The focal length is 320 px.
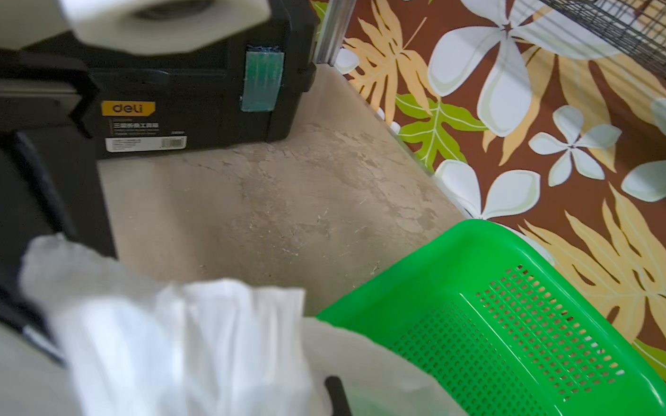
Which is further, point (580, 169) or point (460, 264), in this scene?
point (580, 169)

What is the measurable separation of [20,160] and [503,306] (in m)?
0.44

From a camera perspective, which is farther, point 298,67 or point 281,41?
point 298,67

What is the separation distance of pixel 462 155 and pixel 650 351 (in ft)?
1.14

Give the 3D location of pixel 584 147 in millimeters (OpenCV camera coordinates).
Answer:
(326, -72, 429)

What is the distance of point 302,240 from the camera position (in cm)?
39.3

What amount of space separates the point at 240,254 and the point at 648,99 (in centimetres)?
48.6

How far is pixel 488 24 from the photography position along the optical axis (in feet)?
1.58

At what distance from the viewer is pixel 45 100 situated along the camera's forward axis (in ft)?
0.32

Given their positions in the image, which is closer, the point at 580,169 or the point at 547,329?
the point at 547,329

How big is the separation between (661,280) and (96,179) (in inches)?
22.39

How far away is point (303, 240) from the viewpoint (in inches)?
15.52

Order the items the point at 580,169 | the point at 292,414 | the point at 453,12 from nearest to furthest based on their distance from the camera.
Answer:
the point at 292,414 → the point at 580,169 → the point at 453,12

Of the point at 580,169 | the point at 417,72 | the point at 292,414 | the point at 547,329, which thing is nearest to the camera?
the point at 292,414

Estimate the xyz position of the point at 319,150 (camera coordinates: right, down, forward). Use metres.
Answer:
(-0.022, -0.086, 0.512)

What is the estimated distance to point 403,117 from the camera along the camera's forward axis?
0.64 meters

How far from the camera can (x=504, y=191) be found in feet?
1.70

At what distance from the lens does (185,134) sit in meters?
0.39

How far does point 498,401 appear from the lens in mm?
345

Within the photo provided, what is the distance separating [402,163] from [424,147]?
81 mm

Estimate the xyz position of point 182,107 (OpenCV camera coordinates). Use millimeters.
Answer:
(-173, -107, 360)

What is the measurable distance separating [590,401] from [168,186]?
0.52m

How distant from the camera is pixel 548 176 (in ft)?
1.53
